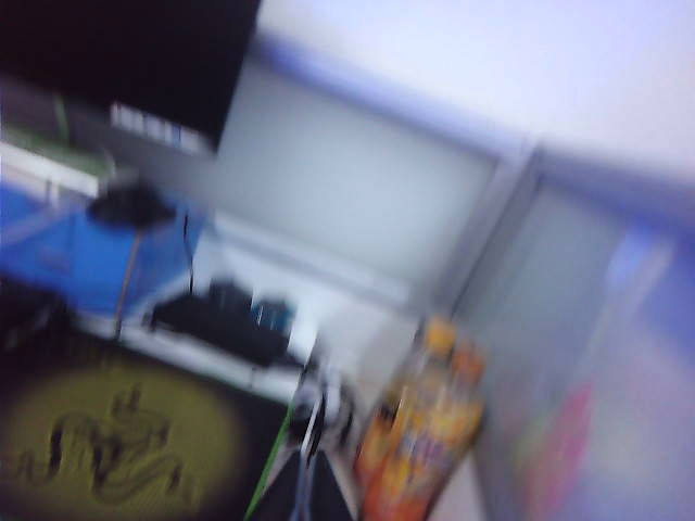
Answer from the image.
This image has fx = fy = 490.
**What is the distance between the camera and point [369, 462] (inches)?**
22 inches

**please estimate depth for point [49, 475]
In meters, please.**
0.37 meters

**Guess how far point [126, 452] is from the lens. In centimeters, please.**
41 centimeters

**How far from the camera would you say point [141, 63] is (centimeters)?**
62 centimeters

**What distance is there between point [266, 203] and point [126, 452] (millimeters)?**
428 millimeters

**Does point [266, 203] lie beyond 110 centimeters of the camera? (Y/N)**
N

